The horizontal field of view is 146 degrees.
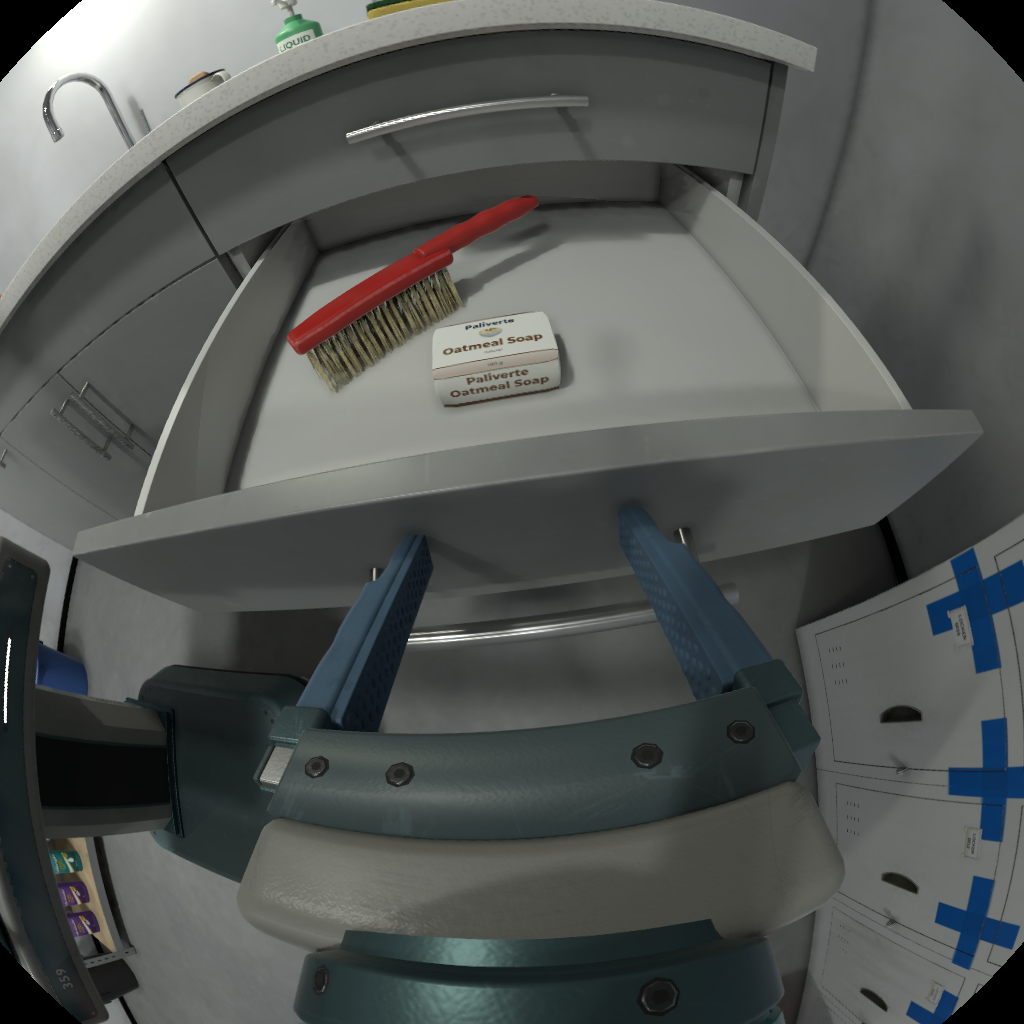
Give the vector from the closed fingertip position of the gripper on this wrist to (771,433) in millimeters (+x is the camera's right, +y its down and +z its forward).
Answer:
(97, -42, -34)

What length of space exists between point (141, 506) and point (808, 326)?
0.528 m

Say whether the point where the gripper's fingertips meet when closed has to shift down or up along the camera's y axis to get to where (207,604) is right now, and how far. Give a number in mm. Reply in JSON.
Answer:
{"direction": "down", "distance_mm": 63}

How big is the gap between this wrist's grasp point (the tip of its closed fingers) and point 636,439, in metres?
0.062

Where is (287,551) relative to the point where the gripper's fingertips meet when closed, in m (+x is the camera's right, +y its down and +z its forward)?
(-0.112, 0.007, 0.004)

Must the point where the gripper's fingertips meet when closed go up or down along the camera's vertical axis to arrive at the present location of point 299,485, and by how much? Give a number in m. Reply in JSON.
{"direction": "up", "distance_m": 0.022}

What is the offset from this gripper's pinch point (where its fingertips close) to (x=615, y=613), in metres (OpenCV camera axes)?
(0.042, 0.035, 0.008)

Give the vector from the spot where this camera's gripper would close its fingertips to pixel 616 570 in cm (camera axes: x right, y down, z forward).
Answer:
(6.1, 2.5, 7.8)

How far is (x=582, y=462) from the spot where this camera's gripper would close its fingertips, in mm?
47

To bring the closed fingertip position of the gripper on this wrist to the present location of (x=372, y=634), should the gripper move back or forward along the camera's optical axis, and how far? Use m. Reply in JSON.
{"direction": "back", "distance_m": 0.064}

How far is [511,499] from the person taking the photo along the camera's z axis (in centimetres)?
14.7

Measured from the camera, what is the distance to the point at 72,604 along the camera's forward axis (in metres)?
0.976

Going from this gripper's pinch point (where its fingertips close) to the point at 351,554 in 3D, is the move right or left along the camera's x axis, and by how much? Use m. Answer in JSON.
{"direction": "left", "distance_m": 0.081}

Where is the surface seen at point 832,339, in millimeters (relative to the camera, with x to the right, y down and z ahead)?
(248, -134, 222)

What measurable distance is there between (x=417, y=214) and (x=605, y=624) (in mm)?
572

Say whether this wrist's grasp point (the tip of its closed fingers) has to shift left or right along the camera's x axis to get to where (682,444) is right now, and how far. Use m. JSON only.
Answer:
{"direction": "right", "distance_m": 0.057}

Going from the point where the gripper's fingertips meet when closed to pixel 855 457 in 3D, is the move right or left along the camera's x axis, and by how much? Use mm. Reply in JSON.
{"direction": "right", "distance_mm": 157}

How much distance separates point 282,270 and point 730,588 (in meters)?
0.554

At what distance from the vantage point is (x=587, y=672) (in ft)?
2.527

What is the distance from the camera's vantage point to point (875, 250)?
576 mm
